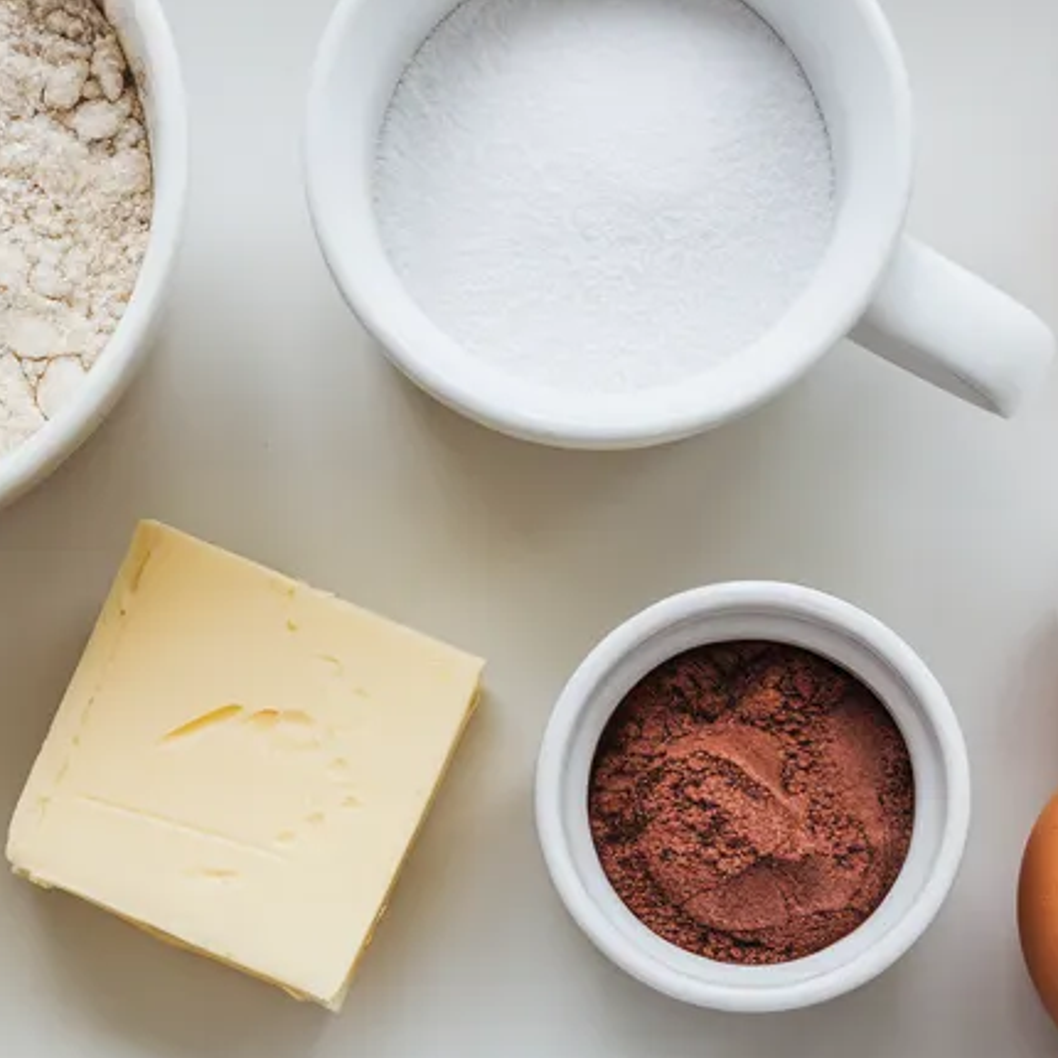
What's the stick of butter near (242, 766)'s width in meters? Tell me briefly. roughly 0.061 m
